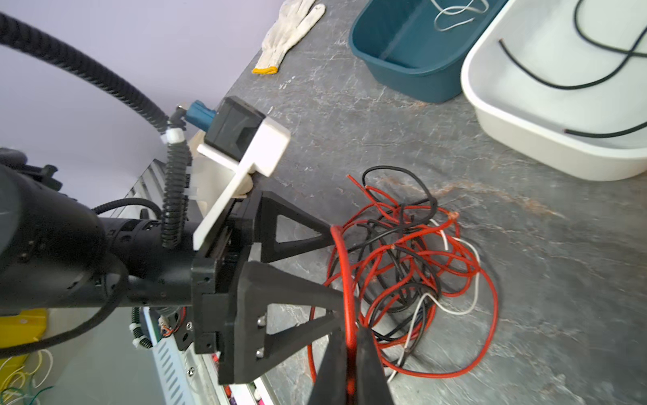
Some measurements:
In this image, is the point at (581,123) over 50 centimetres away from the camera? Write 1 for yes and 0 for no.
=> 0
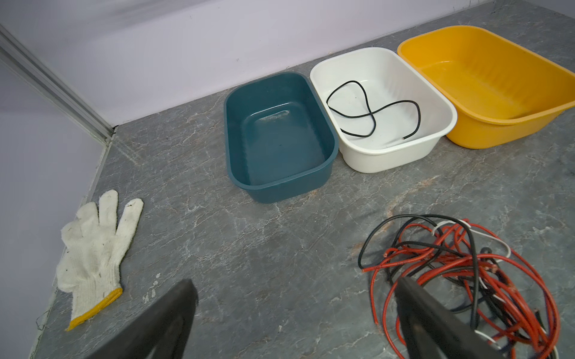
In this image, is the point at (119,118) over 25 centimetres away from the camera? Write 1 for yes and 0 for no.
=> 1
